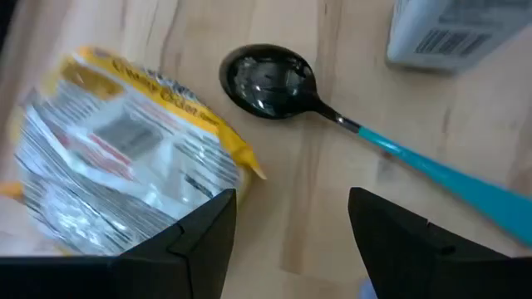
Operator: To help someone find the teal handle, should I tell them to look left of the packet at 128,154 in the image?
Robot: no
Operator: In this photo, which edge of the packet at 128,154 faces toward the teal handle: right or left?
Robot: right
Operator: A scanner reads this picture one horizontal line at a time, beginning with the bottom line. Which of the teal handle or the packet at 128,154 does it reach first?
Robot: the teal handle
